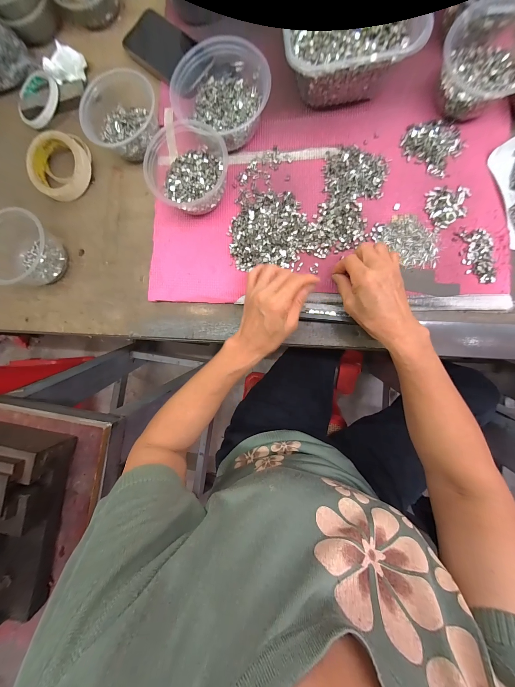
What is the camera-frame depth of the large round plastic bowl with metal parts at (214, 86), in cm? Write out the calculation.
Opposite edges: (234, 36), (179, 119)
True size across the view: about 14.7 cm
Size in pixels = sqrt((234 - 179)^2 + (119 - 36)^2) = 100 px
Focal length: about 240 px
Distance from the camera = focal length * true size / size in pixels = 240 * 14.7 / 100 = 35.3 cm
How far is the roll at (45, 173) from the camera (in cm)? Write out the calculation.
Opposite edges: (59, 131), (59, 201)
True size across the view: about 11.9 cm
Size in pixels = 201 - 131 = 70 px
Distance from the camera = focal length * true size / size in pixels = 240 * 11.9 / 70 = 40.8 cm
